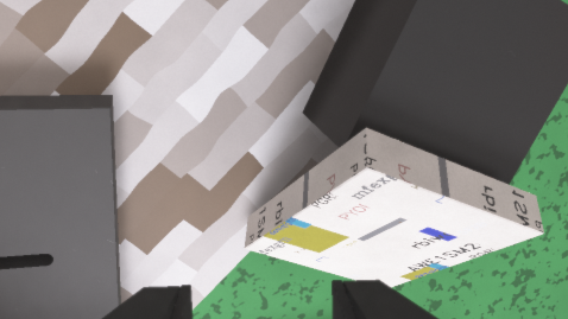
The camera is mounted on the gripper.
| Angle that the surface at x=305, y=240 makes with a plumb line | 49 deg |
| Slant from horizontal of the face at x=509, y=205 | 49 deg |
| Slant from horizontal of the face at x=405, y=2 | 90 deg |
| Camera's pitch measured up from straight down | 27 deg |
